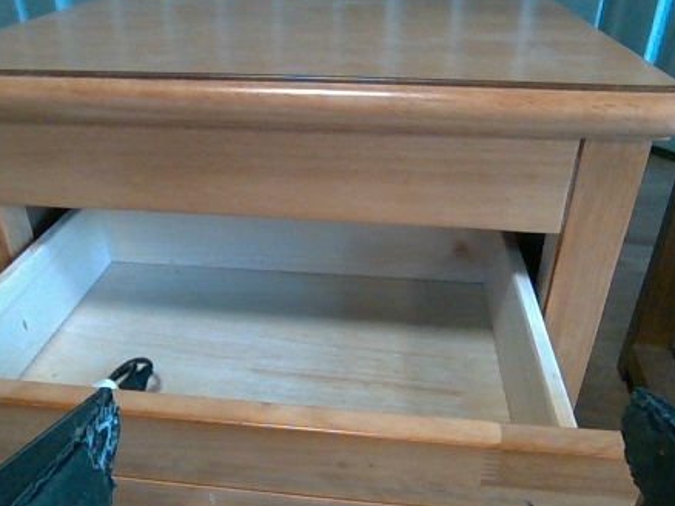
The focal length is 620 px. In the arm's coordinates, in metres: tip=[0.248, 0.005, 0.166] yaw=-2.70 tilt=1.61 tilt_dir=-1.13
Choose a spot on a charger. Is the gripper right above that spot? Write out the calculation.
Charger: pixel (131, 375)
Spot straight below the gripper: below the image
Gap right in the image ≈ -0.129 m
Gap up in the image ≈ 0.236 m
Image right, in the arm's axes = (cos(yaw), sin(yaw)) = (cos(-2.70), sin(-2.70)) = (-0.904, -0.427)
Image up, in the arm's axes = (-sin(yaw), cos(yaw)) = (0.427, -0.904)
Move = gap right × image right + gap up × image up = -0.129 × (-0.904, -0.427) + 0.236 × (0.427, -0.904) = (0.217, -0.158) m
New position = tip + move = (0.248, 0.005) + (0.217, -0.158) = (0.465, -0.153) m
Length of the move = √(0.217² + (-0.158)²) = 0.268 m
Lined up (within 0.02 m)? 0.268 ≥ 0.02, so no
